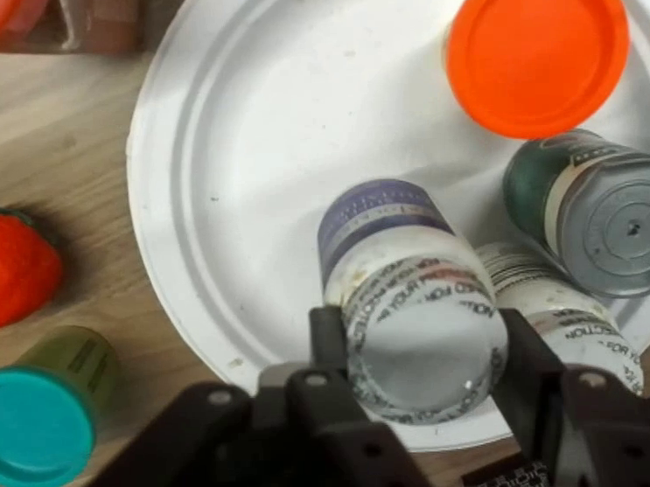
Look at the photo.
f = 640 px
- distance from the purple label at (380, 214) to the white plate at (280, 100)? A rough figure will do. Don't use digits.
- Three inches
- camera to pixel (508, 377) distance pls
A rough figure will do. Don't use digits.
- Six inches
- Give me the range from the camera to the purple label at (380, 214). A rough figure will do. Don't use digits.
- Seven inches
